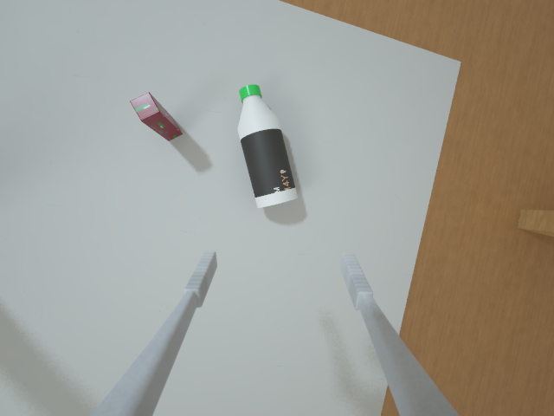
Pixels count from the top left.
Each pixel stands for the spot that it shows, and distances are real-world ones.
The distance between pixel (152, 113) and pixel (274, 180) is 6.3 inches.
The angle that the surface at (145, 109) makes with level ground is 0 degrees.
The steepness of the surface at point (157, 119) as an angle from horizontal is 90 degrees.
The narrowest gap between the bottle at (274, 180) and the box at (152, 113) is 3.2 inches.
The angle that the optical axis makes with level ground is 83 degrees.
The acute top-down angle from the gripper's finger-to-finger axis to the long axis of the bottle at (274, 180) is 75 degrees.
